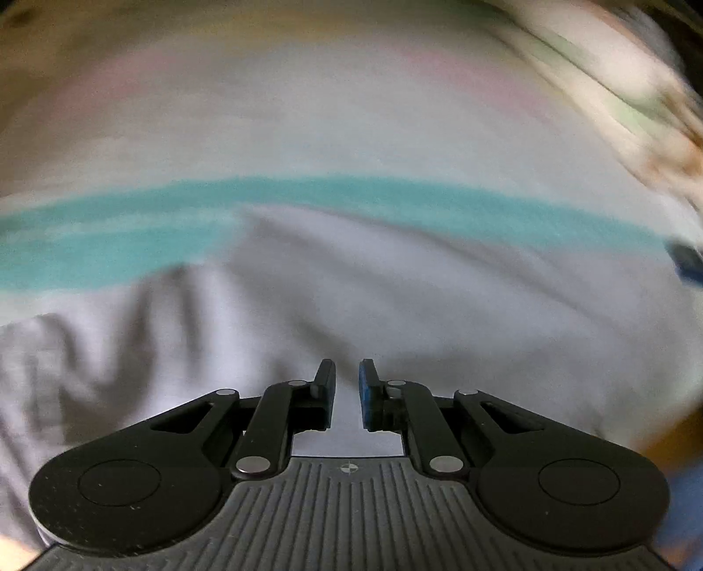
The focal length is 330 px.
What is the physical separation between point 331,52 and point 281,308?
1.680 ft

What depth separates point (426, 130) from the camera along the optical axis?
403mm

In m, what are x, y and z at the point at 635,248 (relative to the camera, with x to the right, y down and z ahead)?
(0.459, -0.097, 0.402)

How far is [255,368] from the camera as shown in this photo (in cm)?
23.2

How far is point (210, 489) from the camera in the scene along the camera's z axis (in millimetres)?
54

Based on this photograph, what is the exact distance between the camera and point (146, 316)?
23.3 cm

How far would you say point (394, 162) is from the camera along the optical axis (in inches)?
14.10

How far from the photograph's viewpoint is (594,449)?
0.059m

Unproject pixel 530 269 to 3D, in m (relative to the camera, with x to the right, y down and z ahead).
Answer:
(0.185, -0.040, 0.317)

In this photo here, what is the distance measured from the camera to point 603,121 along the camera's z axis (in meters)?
0.571

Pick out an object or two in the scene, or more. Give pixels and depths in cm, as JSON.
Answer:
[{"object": "pants", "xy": [307, 316], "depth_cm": 25.5}]

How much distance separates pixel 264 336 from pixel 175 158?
23.8 cm

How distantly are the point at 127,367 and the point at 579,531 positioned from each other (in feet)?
0.904

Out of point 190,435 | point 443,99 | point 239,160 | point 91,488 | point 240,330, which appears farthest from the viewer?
point 443,99

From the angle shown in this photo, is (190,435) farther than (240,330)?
No

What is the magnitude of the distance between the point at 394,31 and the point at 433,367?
2.557 feet

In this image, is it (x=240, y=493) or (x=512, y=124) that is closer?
(x=240, y=493)

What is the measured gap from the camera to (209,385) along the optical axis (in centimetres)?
22.2
